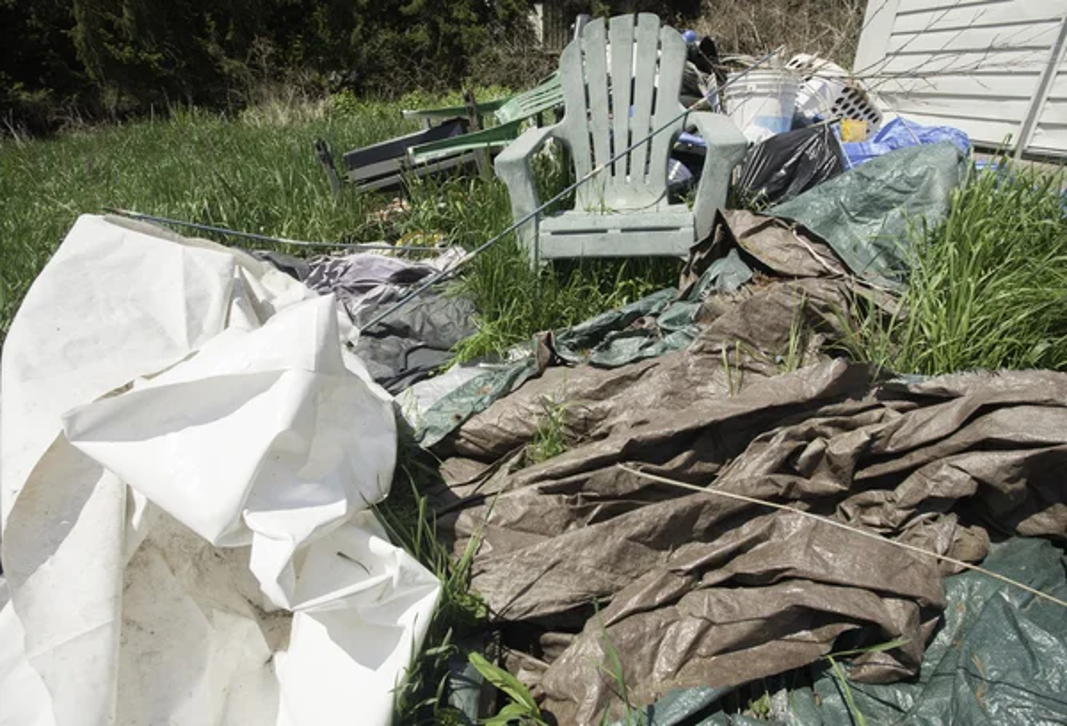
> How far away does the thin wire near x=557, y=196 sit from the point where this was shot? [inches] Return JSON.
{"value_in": 73.6}
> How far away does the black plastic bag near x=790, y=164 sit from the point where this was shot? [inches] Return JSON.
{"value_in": 89.0}
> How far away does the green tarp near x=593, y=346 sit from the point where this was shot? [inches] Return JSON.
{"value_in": 69.2}
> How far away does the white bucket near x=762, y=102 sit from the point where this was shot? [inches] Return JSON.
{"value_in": 109.5}
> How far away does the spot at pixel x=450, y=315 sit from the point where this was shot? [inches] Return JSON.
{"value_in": 76.7}
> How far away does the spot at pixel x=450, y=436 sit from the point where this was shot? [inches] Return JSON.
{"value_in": 58.3}
